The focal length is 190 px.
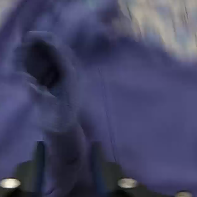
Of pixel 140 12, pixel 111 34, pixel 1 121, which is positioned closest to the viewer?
pixel 1 121

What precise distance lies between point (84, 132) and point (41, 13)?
225mm

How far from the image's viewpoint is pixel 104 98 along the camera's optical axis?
10.46 inches

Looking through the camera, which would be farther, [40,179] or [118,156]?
[118,156]

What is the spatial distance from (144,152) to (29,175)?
0.176 meters

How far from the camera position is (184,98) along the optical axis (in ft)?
0.863

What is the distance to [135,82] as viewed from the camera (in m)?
0.276

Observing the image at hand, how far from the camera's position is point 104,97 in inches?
10.50

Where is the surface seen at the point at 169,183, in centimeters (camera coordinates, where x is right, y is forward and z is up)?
(9.3, 21.1, -10.4)

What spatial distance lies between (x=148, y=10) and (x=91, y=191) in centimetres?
34.8

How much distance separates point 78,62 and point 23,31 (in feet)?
0.377

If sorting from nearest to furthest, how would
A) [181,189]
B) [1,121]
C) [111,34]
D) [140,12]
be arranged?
[181,189], [1,121], [111,34], [140,12]

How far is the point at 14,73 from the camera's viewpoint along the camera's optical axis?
0.279 m

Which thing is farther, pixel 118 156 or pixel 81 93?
pixel 81 93

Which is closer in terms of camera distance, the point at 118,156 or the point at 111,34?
the point at 118,156

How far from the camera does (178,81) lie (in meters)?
0.276

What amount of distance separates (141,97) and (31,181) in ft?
0.693

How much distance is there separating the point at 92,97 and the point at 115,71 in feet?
0.183

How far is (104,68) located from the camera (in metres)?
0.287

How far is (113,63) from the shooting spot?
291mm

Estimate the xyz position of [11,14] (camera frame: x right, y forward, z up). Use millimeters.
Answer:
(-156, 301, 157)

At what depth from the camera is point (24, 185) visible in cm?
7.6

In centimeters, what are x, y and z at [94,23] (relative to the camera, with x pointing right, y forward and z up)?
(-0.3, 27.5, 11.3)
